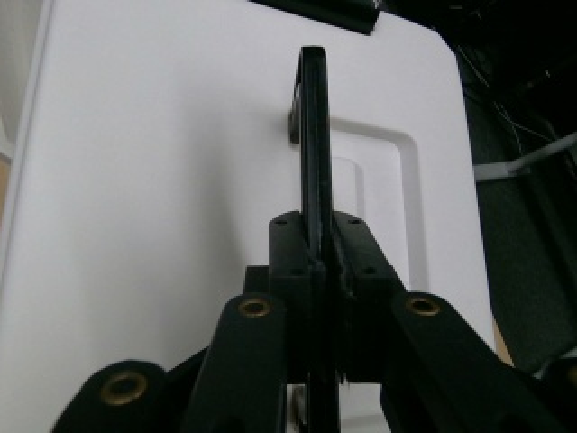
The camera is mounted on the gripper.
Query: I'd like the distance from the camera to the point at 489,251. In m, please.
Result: 1.5 meters
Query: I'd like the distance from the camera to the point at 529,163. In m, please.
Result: 1.6 meters
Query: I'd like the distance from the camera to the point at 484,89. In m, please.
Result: 1.8 meters
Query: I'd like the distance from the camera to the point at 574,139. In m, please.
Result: 1.4 meters
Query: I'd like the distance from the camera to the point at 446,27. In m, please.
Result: 1.6 meters
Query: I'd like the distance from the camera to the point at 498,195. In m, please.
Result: 1.6 meters
